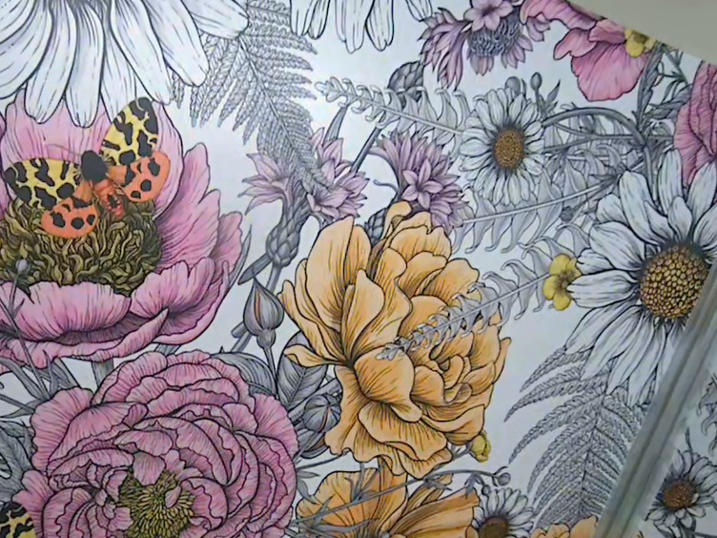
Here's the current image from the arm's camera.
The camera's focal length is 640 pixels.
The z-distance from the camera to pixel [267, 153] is 69 cm.
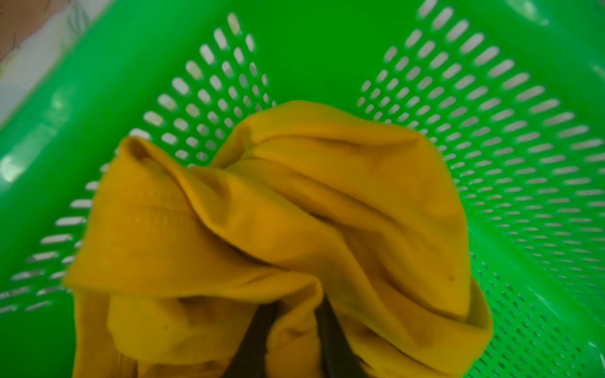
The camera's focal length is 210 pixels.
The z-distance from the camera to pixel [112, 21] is 6 cm.
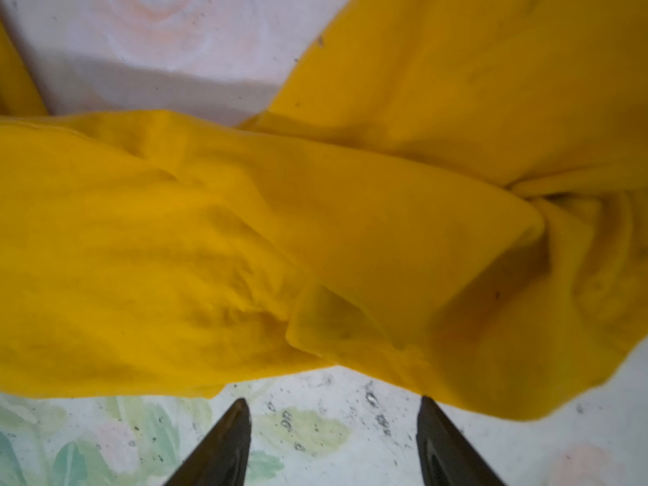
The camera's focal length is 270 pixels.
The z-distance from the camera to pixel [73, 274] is 12 cm.
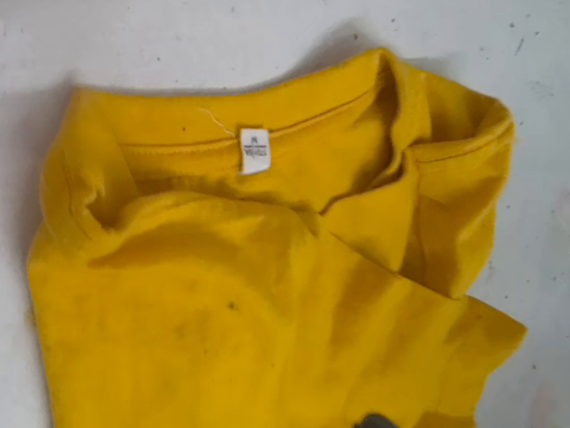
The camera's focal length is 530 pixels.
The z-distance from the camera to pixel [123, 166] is 17 cm.
